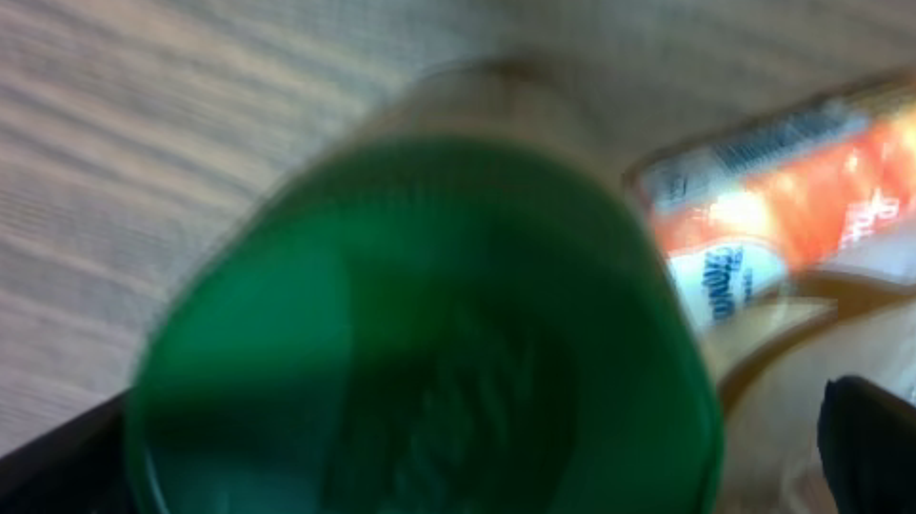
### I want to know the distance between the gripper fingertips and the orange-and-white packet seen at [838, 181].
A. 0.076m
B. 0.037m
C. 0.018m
A.

